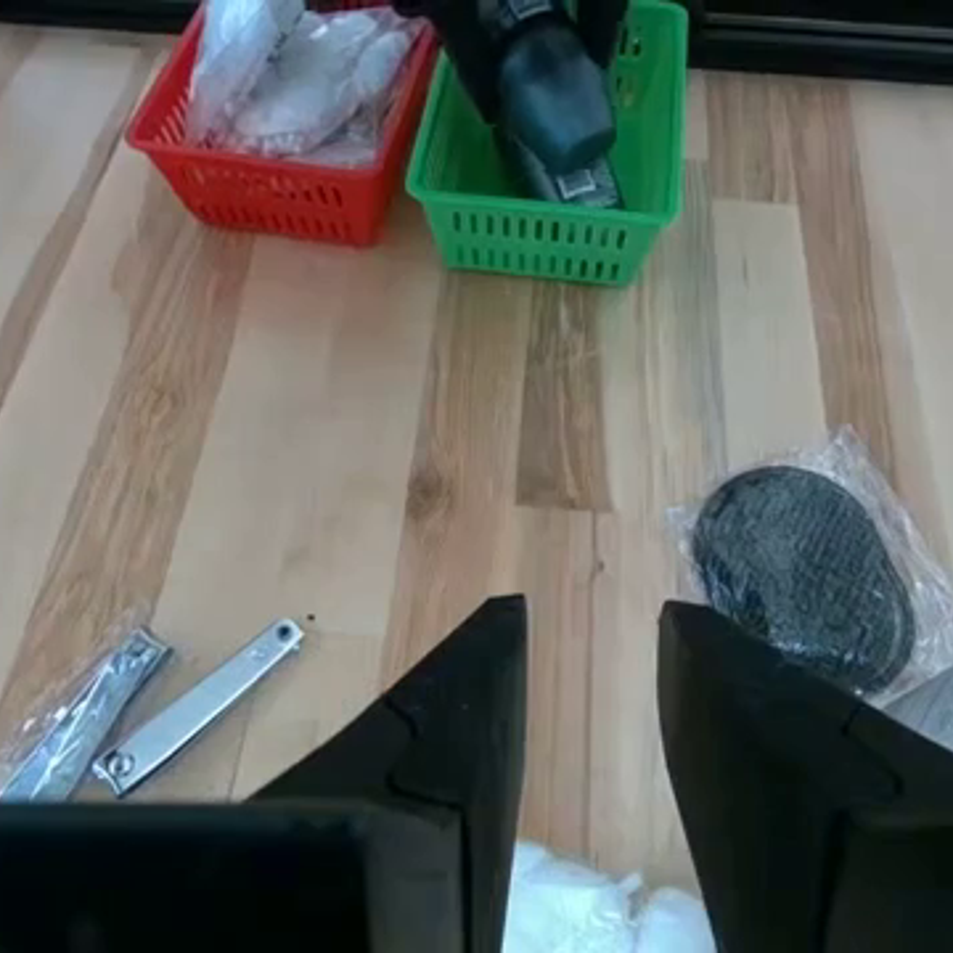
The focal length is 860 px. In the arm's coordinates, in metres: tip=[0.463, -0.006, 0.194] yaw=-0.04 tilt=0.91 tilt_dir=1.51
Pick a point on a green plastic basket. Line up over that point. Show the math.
Green plastic basket: pixel (501, 234)
Where the gripper would land: (526, 859)
Error right in the picture ≈ -0.012 m
Error up in the picture ≈ 0.243 m
Picture right, in the arm's axes = (cos(yaw), sin(yaw)) = (cos(-0.04), sin(-0.04)) = (0.999, -0.040)
Picture up, in the arm's axes = (-sin(yaw), cos(yaw)) = (0.040, 0.999)
Move = error right × picture right + error up × picture up = -0.012 × (0.999, -0.040) + 0.243 × (0.040, 0.999) = (-0.002, 0.243) m
New position = tip + move = (0.463, -0.006) + (-0.002, 0.243) = (0.461, 0.237) m
Distance to move = √((-0.002)² + 0.243²) = 0.243 m
Lined up to begin with (within 0.02 m)? 0.243 ≥ 0.02, so no
